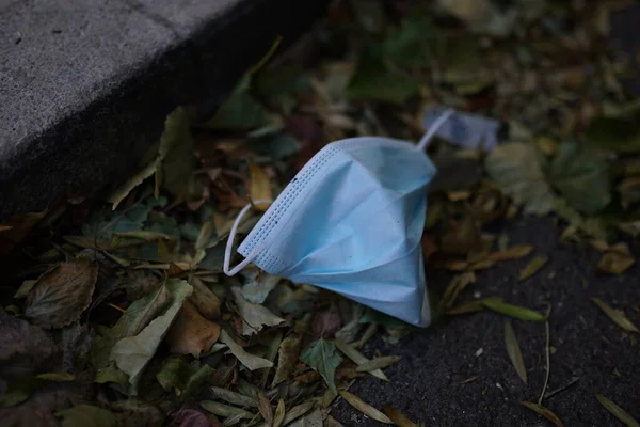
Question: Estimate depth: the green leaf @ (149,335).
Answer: 58.1 centimetres

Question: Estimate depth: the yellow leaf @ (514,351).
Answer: 63.4 centimetres

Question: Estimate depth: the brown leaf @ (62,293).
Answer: 58.3 centimetres

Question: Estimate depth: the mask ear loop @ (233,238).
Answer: 61.3 centimetres

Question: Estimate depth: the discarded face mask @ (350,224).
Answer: 61.6 centimetres

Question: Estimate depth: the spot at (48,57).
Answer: 61.8 centimetres

